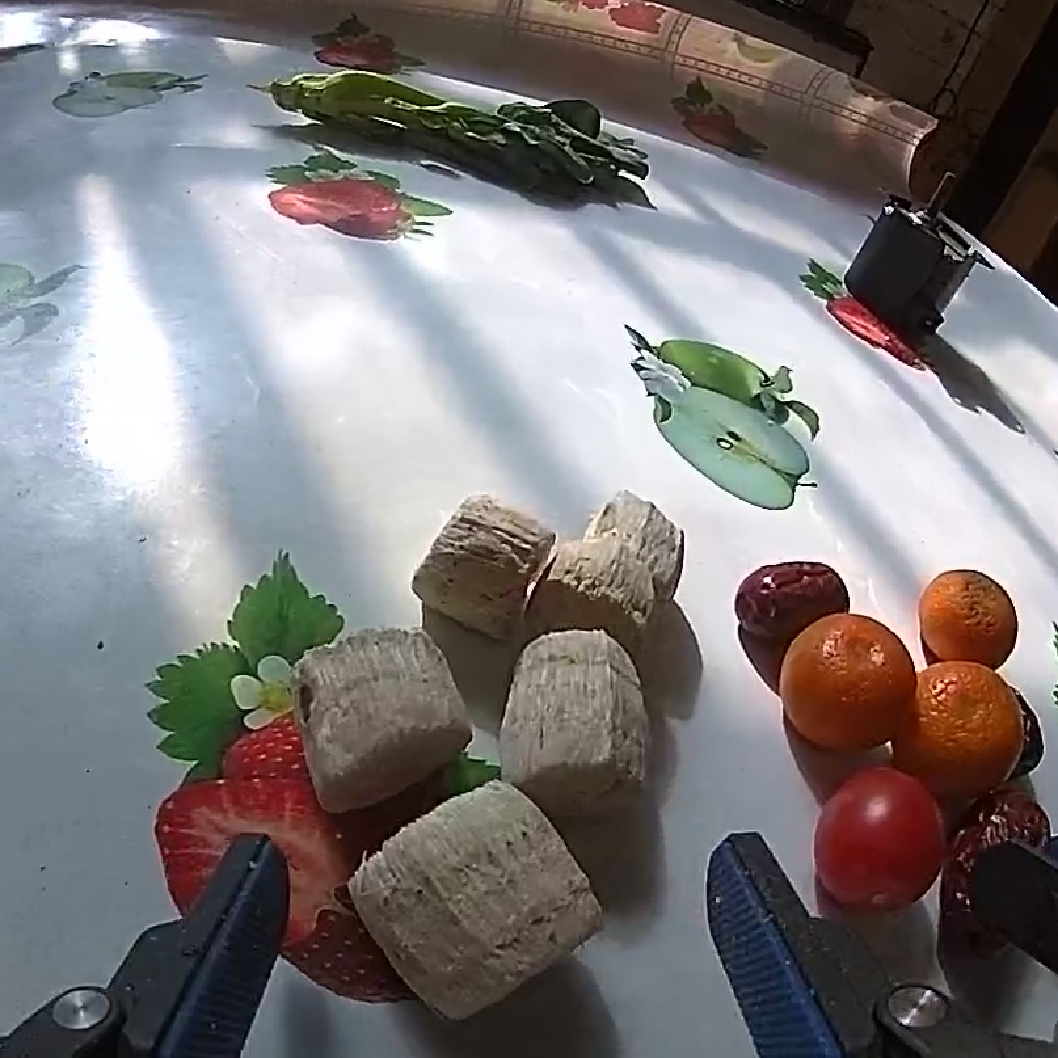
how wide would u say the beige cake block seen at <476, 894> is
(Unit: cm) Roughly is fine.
My estimate is 3 centimeters.
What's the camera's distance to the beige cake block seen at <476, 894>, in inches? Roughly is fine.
5 inches or so.
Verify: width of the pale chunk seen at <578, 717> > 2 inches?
no
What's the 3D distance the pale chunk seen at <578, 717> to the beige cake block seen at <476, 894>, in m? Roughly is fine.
It comes to 0.04 meters.
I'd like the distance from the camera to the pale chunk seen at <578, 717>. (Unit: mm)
The camera is 144 millimeters from the pale chunk seen at <578, 717>.
